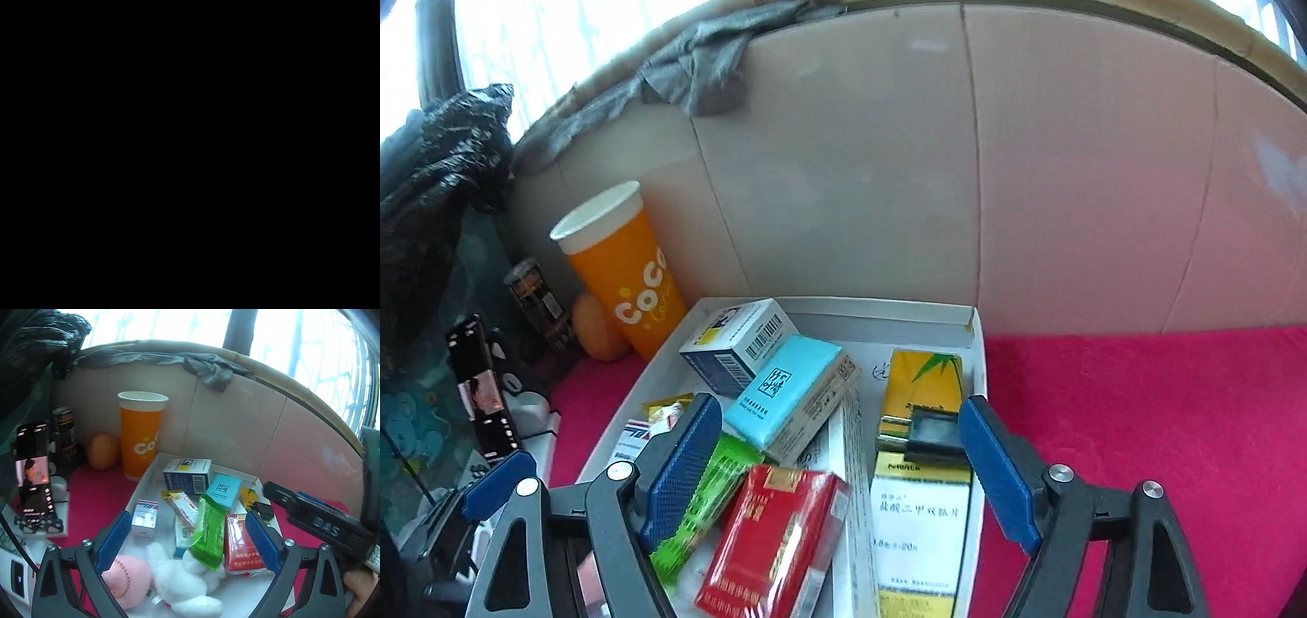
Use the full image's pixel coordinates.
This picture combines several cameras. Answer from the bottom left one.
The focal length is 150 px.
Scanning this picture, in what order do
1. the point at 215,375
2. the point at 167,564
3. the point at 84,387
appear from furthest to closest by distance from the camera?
the point at 84,387, the point at 215,375, the point at 167,564

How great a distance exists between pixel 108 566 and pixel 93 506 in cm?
18.9

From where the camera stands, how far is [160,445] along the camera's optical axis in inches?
12.62

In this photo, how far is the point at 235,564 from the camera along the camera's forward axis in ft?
0.44

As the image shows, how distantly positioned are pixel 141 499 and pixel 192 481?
93 mm

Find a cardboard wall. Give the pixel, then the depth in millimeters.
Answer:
[237,432], 293 millimeters

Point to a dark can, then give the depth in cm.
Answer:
[65, 432], 22.2 cm

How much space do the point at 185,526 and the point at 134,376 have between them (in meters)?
0.29

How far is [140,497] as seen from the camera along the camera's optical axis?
0.23m

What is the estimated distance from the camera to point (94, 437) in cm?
24.6

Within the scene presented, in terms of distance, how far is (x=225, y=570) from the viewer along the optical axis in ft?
0.45

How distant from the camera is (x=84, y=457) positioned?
0.944 ft

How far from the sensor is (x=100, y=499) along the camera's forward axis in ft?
0.75

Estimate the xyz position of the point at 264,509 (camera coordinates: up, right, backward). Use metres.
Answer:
(-0.074, 0.145, -0.242)

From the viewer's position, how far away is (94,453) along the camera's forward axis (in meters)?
0.24

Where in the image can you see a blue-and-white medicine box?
(187,475)

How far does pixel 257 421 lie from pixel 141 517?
0.29 meters

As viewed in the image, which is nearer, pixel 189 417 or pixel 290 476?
pixel 189 417

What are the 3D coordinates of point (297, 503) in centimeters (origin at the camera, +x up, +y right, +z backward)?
(-2.3, 7.6, -7.9)

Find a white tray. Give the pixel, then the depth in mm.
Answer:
(144, 480), 251 mm

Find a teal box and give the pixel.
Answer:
(222, 493)

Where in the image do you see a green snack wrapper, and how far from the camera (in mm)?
(209, 533), 146 mm

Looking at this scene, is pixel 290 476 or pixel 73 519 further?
pixel 290 476
